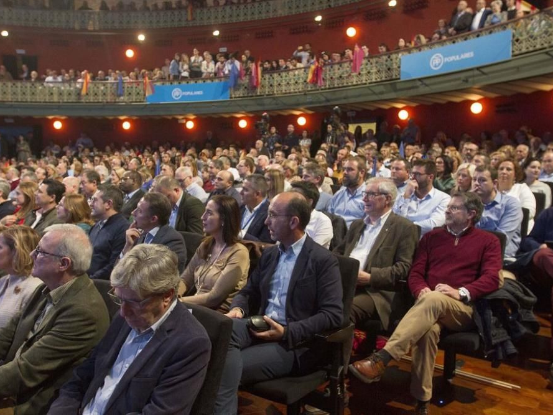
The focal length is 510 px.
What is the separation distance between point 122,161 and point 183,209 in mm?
7422

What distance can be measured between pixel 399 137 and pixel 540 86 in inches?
124

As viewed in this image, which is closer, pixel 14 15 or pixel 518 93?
pixel 518 93

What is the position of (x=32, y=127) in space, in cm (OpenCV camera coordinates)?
(-854, -279, 1774)

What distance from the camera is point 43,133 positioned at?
58.5 ft

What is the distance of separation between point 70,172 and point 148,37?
384 inches

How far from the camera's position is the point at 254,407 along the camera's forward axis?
2843 millimetres

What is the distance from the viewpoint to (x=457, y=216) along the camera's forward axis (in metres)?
2.93

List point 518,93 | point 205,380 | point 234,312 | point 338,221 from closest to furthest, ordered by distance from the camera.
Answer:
point 205,380 < point 234,312 < point 338,221 < point 518,93

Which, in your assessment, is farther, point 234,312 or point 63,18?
point 63,18

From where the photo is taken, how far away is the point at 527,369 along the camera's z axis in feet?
10.3

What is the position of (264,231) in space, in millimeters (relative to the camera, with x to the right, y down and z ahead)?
(-93, 182, 3797)

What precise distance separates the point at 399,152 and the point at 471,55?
84.2 inches

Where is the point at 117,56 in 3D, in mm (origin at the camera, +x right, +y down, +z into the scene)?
(-5830, -5532, 18631)

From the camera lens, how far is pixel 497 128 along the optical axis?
11.0 m

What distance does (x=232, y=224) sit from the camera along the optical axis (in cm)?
292

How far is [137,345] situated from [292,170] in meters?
4.37

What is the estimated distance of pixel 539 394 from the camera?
282 cm

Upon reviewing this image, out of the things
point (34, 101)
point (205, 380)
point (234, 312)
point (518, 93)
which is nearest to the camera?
point (205, 380)

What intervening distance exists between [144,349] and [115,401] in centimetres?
20

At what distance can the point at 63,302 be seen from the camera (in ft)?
6.84

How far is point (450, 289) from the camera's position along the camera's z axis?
275cm

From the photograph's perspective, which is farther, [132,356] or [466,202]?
[466,202]
